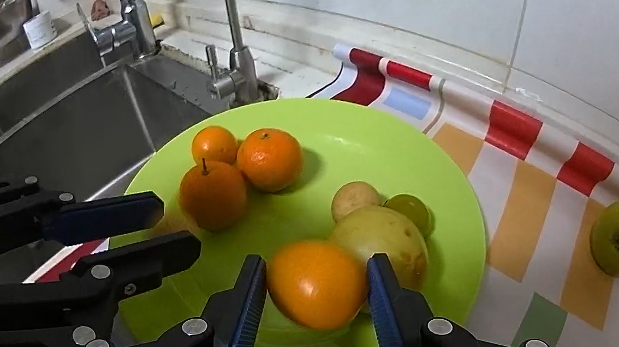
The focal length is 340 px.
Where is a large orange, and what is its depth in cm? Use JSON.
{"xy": [315, 281], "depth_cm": 10.4}
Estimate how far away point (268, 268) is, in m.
0.115
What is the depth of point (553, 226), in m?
0.186
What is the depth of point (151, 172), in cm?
20.8
